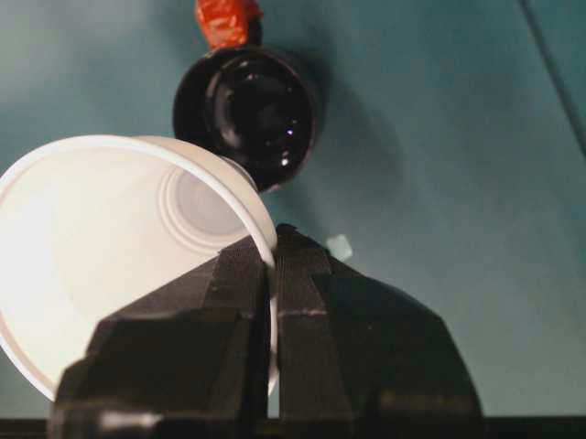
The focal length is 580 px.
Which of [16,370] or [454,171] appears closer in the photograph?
[454,171]

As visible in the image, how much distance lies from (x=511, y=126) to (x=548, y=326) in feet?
0.430

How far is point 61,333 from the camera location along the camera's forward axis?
144 mm

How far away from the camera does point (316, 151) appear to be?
13.73 inches

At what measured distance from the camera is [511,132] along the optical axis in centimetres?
33.0

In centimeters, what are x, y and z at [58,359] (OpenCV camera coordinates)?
(-6.1, 2.8, 14.0)

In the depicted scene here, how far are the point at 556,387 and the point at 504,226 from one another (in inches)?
4.69

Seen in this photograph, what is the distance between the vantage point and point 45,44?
35.1cm

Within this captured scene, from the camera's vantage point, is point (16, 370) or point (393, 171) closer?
point (393, 171)

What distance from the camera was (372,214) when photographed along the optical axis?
35.6 centimetres

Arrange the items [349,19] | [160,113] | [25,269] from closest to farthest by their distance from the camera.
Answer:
[25,269] < [349,19] < [160,113]

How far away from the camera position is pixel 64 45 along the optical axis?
13.75 inches

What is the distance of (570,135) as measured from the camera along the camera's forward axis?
326mm

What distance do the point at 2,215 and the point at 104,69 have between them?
0.248 meters

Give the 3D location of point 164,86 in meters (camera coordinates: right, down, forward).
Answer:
(-0.086, -0.098, 0.349)

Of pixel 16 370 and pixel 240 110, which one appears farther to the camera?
pixel 16 370

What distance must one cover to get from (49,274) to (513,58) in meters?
0.274

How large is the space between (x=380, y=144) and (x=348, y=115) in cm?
2.6

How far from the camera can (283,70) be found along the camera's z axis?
32.2 cm

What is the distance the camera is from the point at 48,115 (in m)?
0.364

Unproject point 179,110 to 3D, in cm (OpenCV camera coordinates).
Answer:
(-6.4, -7.0, 29.3)

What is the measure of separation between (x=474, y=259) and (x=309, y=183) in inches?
4.44

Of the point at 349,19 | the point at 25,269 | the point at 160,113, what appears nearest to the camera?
the point at 25,269
